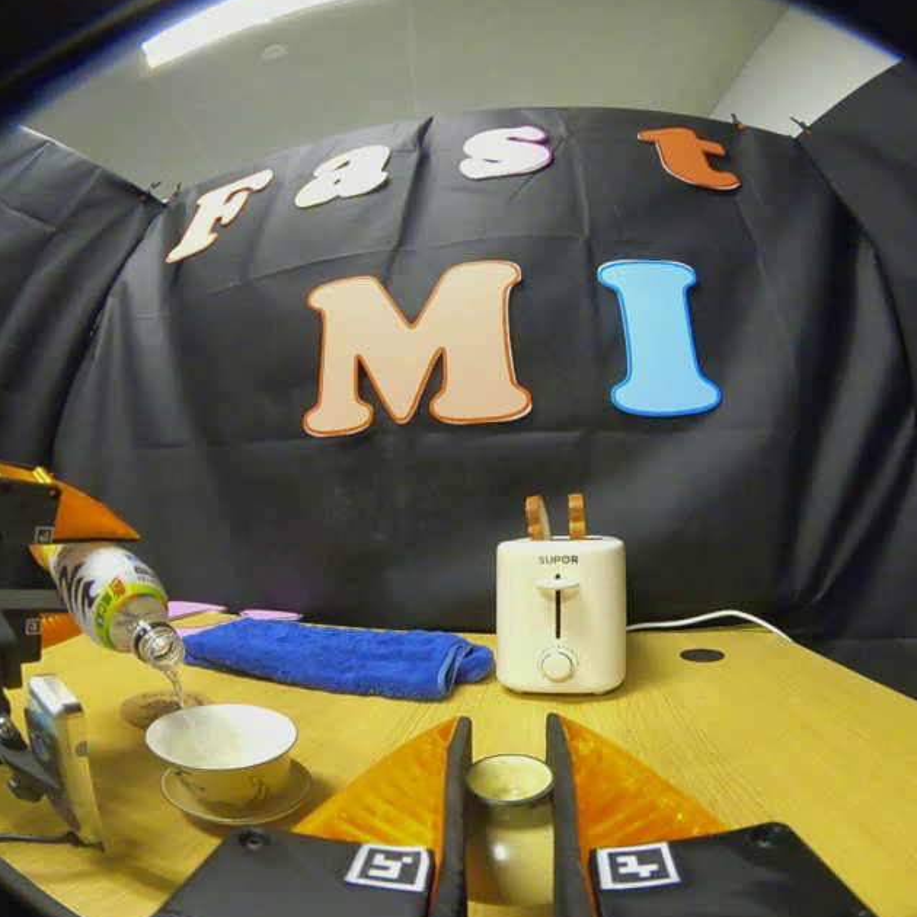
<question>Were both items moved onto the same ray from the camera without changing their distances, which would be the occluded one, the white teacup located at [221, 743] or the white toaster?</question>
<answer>The white toaster.</answer>
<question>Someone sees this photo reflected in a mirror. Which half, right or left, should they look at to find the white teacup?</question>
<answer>Right.</answer>
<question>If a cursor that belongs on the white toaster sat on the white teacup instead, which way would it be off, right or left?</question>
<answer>Left.</answer>
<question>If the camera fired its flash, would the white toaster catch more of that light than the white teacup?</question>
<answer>No.</answer>
